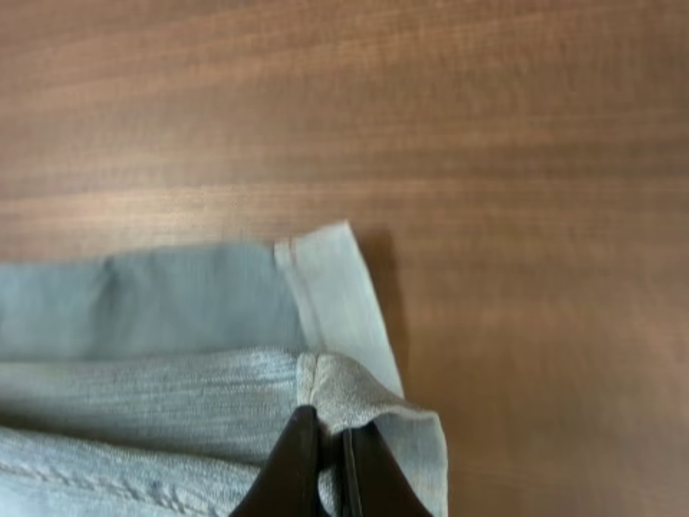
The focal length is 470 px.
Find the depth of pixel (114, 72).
257 millimetres
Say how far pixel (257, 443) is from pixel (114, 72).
213 millimetres
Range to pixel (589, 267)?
180 millimetres
